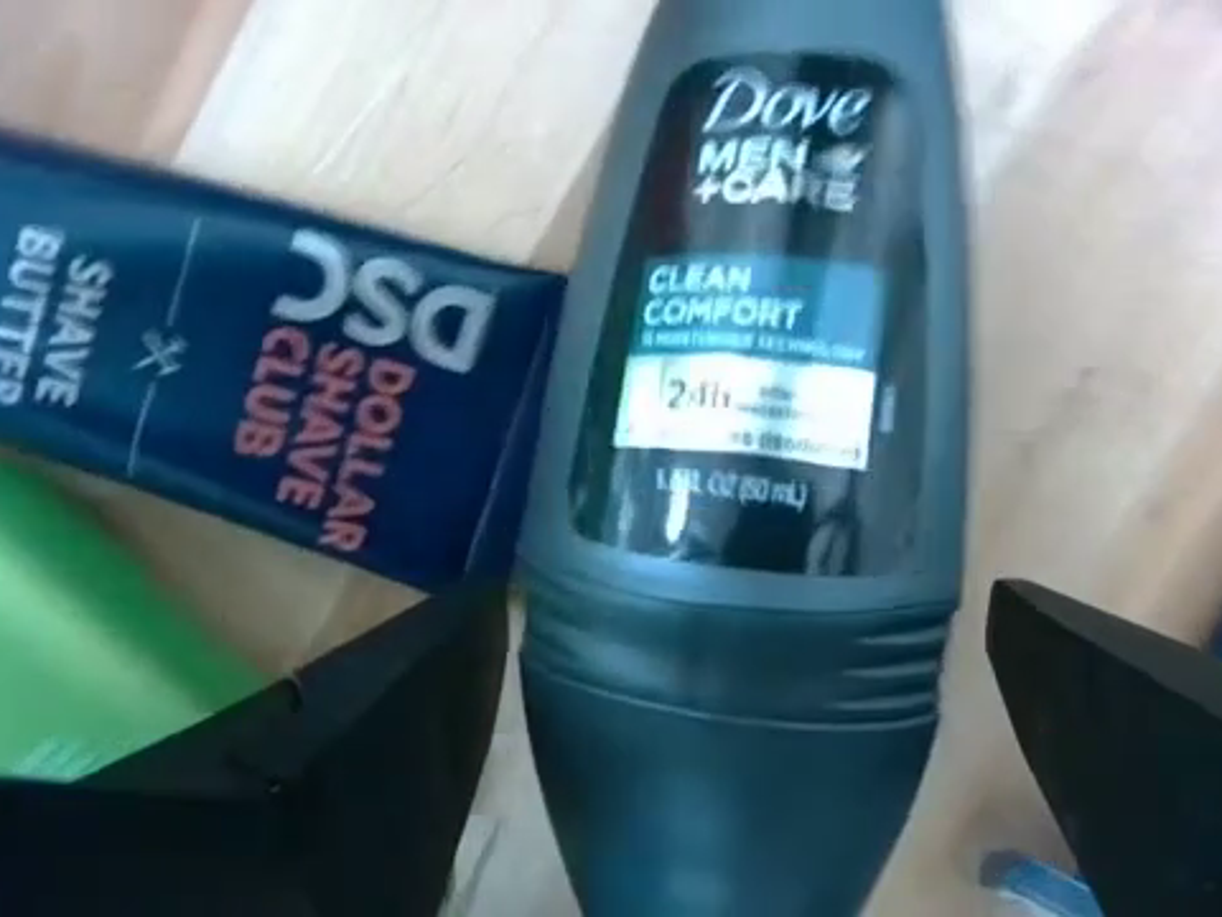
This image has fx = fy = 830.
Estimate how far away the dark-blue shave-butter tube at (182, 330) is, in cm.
9.5
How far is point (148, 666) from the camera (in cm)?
9.2
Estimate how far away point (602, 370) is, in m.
0.085
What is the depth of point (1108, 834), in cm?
8.3
